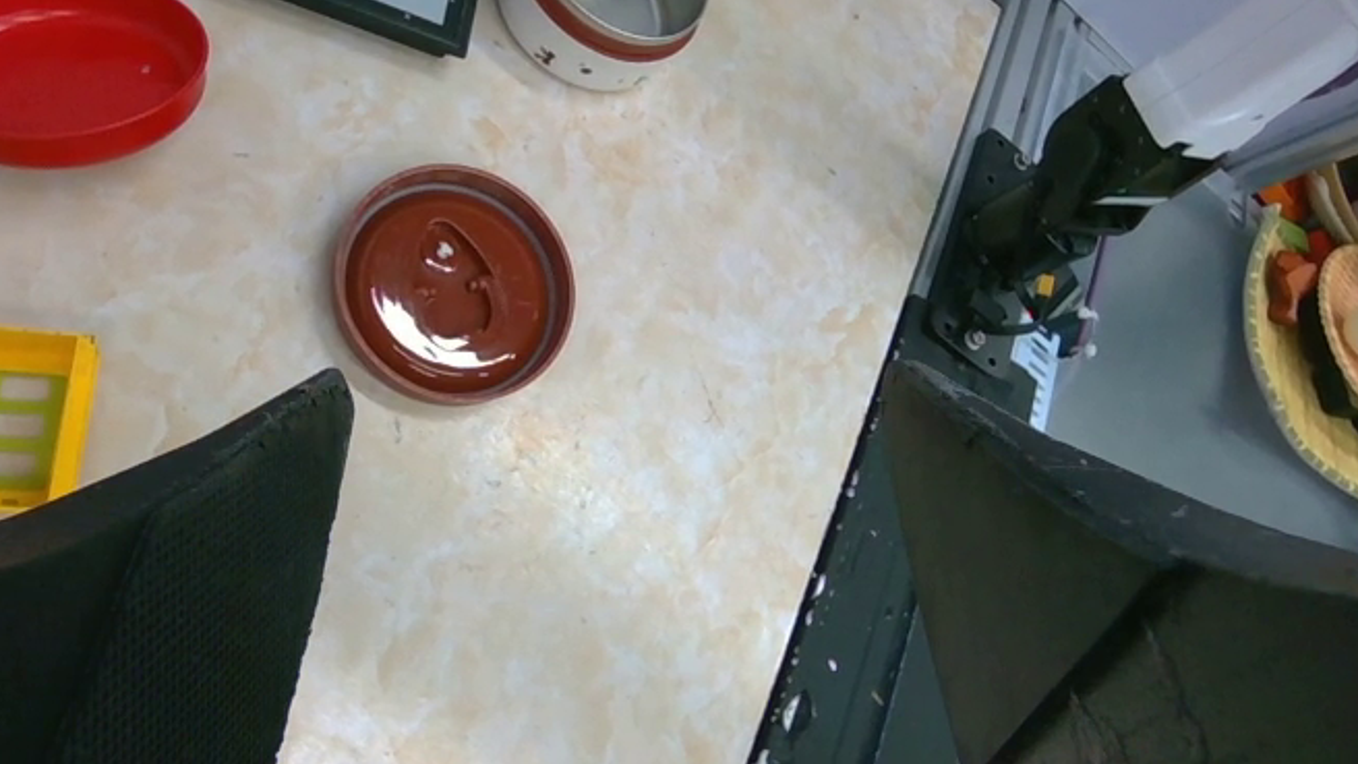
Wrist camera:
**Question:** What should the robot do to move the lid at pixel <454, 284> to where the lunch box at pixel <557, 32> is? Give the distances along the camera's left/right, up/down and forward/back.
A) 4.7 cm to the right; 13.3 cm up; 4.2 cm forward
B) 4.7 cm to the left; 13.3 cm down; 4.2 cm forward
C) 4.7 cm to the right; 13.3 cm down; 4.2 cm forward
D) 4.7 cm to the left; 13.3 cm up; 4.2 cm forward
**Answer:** A) 4.7 cm to the right; 13.3 cm up; 4.2 cm forward

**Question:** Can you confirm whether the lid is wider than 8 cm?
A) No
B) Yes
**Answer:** B) Yes

